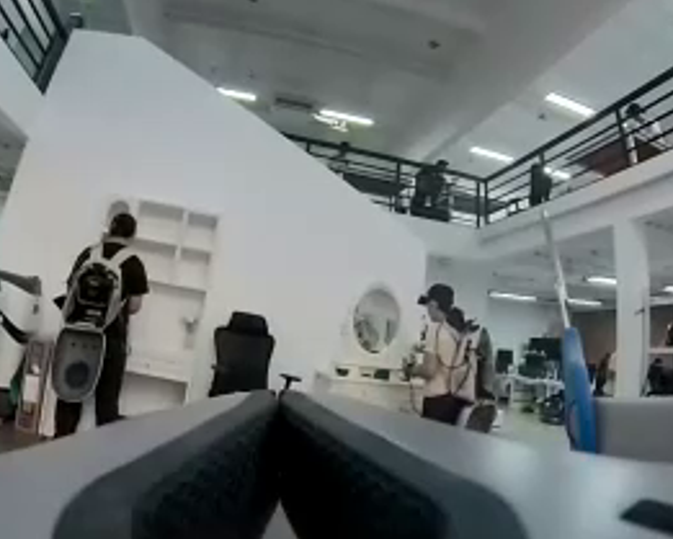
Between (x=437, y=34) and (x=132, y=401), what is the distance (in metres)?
6.501

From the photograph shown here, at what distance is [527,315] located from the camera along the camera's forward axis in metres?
6.662

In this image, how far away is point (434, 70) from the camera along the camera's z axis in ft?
21.185

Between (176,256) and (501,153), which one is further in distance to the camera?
(501,153)

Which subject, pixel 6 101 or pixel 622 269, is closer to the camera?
pixel 6 101

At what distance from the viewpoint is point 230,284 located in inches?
123.72

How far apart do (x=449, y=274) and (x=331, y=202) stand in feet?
9.516

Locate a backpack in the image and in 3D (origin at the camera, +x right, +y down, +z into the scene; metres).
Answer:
[107, 290], at (-1.351, 0.161, 2.093)

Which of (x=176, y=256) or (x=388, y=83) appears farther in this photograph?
(x=388, y=83)

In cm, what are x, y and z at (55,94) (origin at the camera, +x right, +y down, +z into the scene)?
(-267.5, -162.4, 288.4)

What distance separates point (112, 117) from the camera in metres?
3.006

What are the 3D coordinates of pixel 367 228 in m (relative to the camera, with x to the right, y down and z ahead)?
(0.301, -0.390, 3.758)

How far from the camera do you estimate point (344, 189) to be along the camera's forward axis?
12.239 ft

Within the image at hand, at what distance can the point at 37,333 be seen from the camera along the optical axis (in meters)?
2.454

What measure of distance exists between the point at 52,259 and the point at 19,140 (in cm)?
136.6

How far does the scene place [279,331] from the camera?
10.666 feet

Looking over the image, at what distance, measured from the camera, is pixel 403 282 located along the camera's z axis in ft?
12.548

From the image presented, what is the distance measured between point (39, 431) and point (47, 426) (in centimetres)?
6.7
